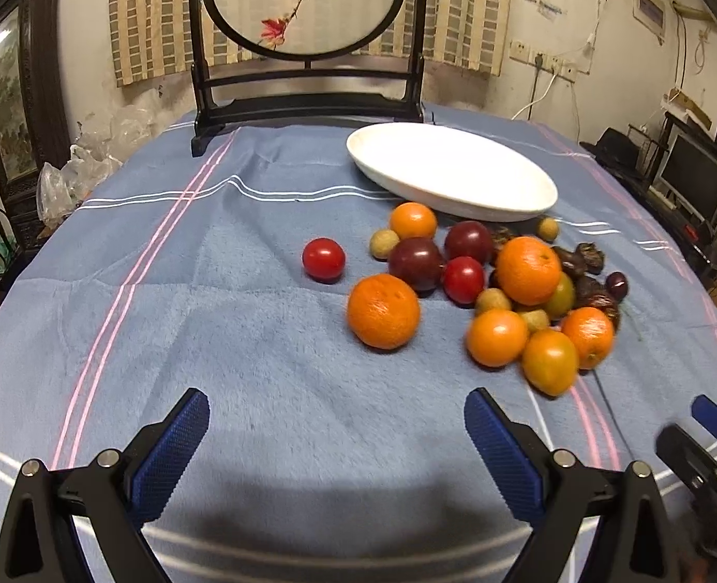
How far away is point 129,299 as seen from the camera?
0.647 ft

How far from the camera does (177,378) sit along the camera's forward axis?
160 millimetres

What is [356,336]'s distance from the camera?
0.192 meters

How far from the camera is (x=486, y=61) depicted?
814 mm

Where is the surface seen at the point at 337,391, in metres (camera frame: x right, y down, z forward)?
(-0.011, 0.054, 0.166)

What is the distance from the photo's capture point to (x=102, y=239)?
24.1 cm

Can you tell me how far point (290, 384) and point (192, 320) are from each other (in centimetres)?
8.2

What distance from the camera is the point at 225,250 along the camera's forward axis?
0.228 metres

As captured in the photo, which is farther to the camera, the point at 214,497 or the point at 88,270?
the point at 88,270

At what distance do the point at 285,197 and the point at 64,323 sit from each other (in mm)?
239

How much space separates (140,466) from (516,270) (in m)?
0.200

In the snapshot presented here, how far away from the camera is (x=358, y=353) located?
0.184 meters

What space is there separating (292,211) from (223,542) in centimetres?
26.5

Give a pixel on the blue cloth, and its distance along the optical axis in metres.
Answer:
(236, 326), 0.190 metres

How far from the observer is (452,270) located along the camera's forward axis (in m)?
0.211

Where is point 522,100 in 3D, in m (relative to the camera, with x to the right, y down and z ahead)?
(0.678, -0.775, 0.994)

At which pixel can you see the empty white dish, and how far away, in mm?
(453, 176), 359 mm

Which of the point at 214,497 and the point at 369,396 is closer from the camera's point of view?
the point at 214,497

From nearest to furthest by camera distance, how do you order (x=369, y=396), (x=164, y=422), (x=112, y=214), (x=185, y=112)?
(x=164, y=422) < (x=369, y=396) < (x=112, y=214) < (x=185, y=112)
